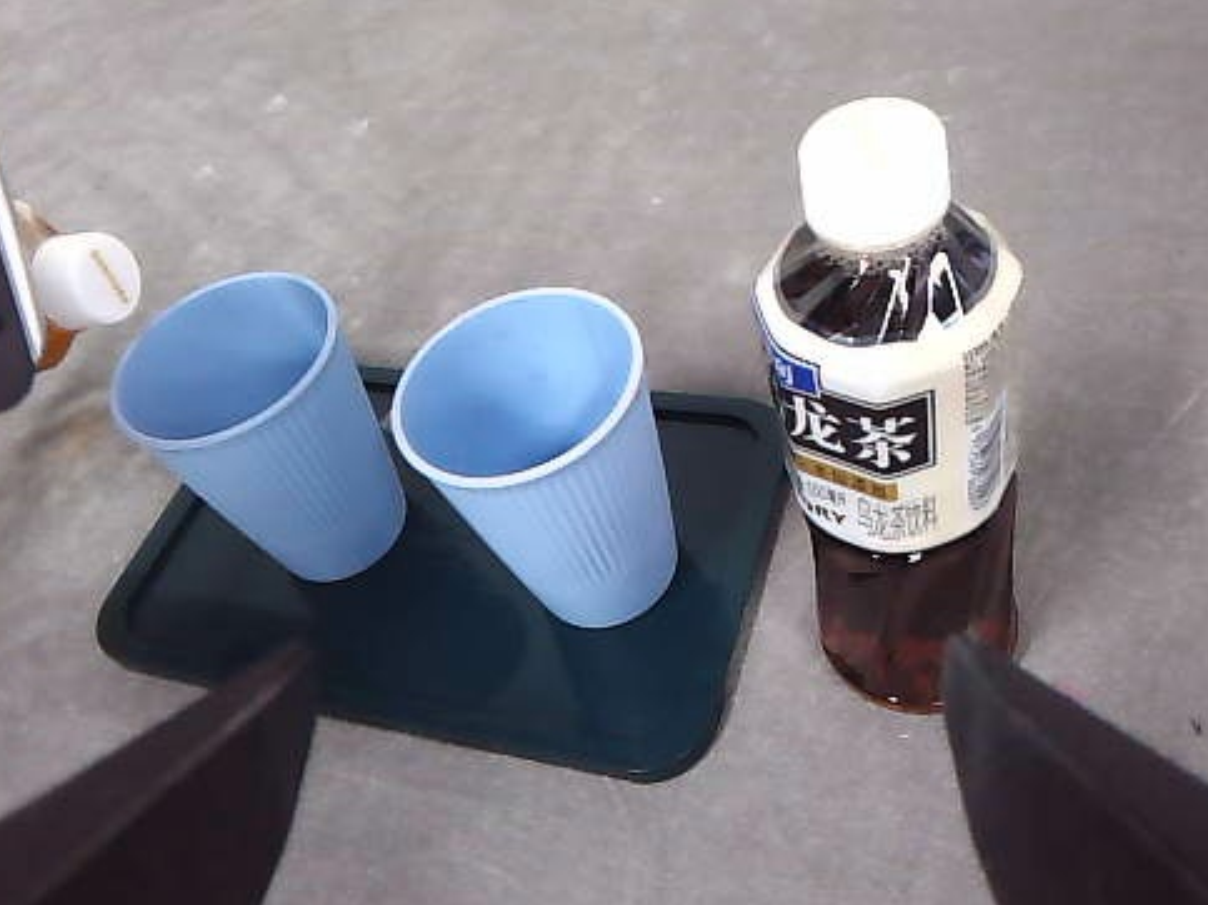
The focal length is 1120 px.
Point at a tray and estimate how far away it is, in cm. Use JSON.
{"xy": [436, 663], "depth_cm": 41.3}
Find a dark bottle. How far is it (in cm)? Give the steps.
Position in the image: (889, 413)
Endpoints: (777, 403), (1010, 406)
Span in the image = √((1010 − 777)² + (406 − 403)²) = 233 px
Physical span ≈ 5.4 cm
Distance = focal length × physical span ÷ span in the image = 1120 × 5.4 ÷ 233 = 26.0 cm
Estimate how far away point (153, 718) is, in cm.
43.2
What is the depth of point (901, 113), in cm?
23.6
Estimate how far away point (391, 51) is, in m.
0.712
